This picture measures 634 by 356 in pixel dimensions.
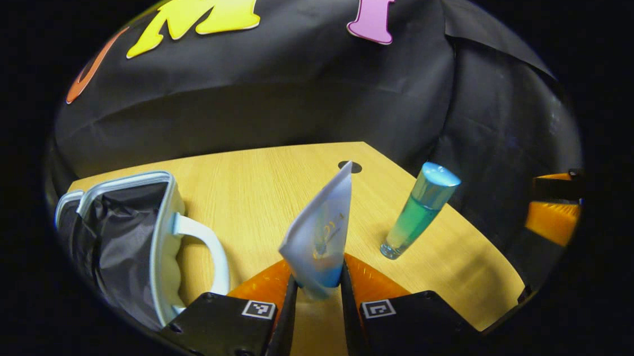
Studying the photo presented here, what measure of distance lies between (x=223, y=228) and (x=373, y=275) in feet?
0.686

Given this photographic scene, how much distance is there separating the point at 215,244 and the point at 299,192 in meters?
0.175

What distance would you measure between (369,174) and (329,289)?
31.3cm

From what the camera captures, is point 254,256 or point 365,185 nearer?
point 254,256

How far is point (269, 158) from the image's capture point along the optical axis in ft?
1.275

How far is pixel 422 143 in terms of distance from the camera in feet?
1.787

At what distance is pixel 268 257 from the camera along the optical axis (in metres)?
0.196

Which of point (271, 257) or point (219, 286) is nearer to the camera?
point (219, 286)

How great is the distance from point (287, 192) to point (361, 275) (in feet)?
0.729

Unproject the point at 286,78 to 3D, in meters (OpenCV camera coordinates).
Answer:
(-0.069, -0.247, 0.334)

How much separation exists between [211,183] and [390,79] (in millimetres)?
549

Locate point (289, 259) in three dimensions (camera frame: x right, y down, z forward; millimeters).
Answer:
(-14, 45, 79)

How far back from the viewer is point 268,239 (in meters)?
0.219

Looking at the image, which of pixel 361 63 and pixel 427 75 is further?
pixel 427 75

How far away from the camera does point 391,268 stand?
19.5 cm

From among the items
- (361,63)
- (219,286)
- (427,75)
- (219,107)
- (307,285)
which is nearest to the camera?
(307,285)

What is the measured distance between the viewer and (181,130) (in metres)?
0.306

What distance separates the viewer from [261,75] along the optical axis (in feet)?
1.014

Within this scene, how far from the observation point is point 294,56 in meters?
0.304

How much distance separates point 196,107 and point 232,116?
0.289ft

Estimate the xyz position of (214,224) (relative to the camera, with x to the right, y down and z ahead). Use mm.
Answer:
(-148, 75, 223)

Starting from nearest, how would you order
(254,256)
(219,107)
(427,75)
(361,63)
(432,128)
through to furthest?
(254,256), (219,107), (361,63), (427,75), (432,128)

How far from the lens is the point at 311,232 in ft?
0.270
